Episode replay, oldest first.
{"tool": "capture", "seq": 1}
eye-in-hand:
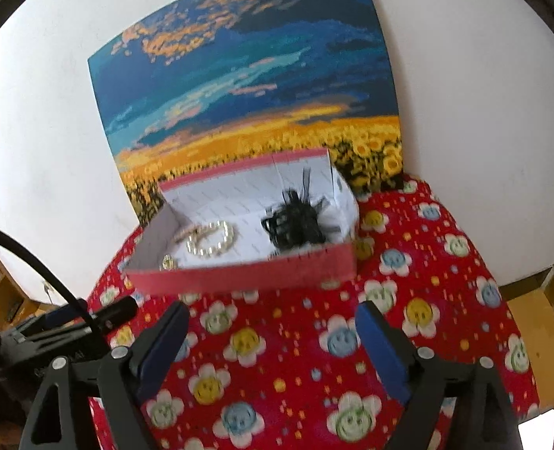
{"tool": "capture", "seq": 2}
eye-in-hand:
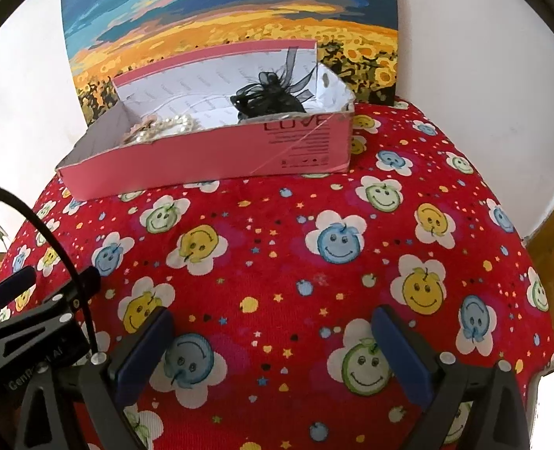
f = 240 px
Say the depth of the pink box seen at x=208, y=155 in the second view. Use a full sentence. The depth at the pink box seen at x=208, y=155 in the second view is 167mm.
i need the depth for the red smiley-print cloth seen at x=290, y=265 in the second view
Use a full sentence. The camera is separated from the red smiley-print cloth seen at x=290, y=265 in the second view by 135mm.
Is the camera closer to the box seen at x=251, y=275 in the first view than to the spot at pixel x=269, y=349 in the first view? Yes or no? no
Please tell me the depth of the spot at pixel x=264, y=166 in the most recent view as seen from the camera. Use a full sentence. The spot at pixel x=264, y=166 in the most recent view appears at a camera distance of 178mm.
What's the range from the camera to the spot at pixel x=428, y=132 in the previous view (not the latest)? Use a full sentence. The spot at pixel x=428, y=132 in the previous view (not the latest) sits 340mm from the camera.
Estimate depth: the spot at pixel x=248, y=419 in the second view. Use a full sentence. The depth at the spot at pixel x=248, y=419 in the second view is 81mm.
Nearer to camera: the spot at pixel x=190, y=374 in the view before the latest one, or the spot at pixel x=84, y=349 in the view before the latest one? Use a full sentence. Of the spot at pixel x=190, y=374 in the view before the latest one and the spot at pixel x=84, y=349 in the view before the latest one, the shallower in depth is the spot at pixel x=84, y=349 in the view before the latest one.
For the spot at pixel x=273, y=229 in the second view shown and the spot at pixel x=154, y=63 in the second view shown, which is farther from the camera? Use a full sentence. Comparing the spot at pixel x=273, y=229 in the second view shown with the spot at pixel x=154, y=63 in the second view shown, the object at greater depth is the spot at pixel x=154, y=63 in the second view shown.
